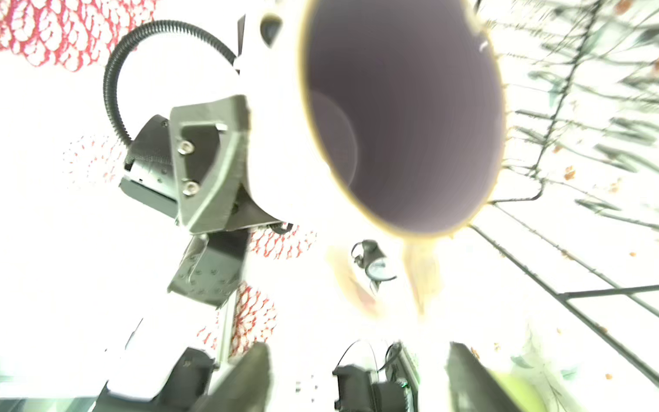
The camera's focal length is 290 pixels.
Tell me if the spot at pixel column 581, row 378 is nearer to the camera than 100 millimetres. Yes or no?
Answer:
no
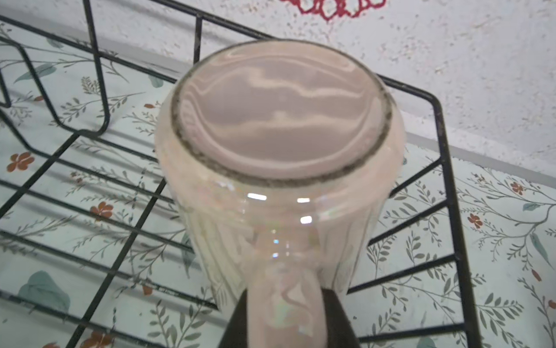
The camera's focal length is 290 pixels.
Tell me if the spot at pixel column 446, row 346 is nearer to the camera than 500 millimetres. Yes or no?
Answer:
yes
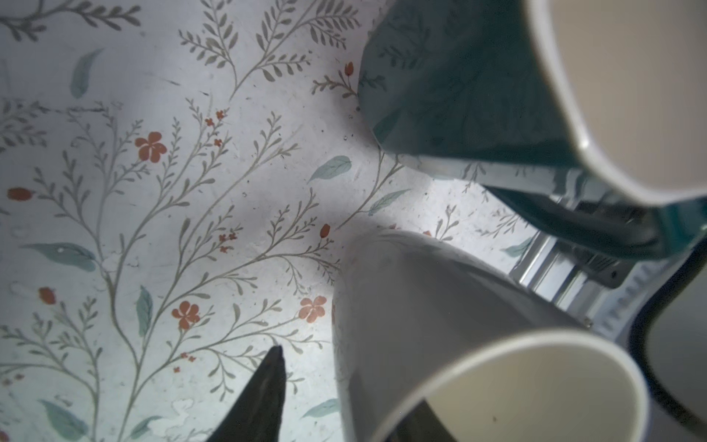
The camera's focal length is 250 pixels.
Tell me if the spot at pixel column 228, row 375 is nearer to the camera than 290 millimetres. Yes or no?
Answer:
yes
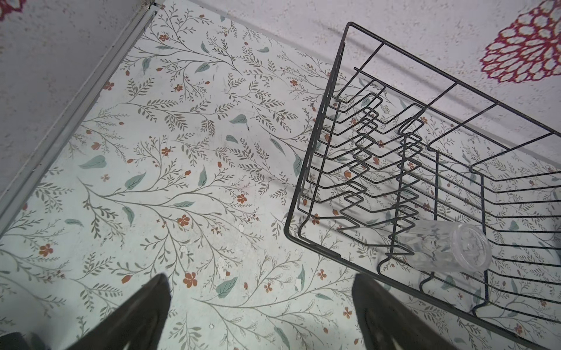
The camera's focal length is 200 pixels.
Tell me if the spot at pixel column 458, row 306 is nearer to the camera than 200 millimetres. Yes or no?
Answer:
no
